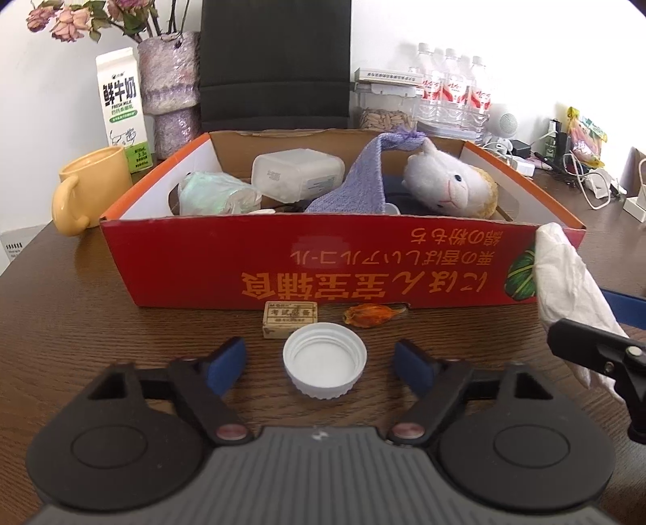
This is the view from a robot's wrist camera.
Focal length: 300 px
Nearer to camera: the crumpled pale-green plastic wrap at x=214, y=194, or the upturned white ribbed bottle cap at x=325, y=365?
It looks like the upturned white ribbed bottle cap is nearer.
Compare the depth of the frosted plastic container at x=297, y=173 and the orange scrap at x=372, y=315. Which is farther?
The frosted plastic container is more distant.
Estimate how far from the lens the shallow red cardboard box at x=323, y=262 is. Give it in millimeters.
163 millimeters, roughly.
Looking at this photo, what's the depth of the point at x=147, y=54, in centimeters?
I'd estimate 34.9 centimeters.
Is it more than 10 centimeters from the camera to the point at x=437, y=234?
Yes
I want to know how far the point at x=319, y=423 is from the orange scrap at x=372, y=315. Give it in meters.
Around 0.072 meters.
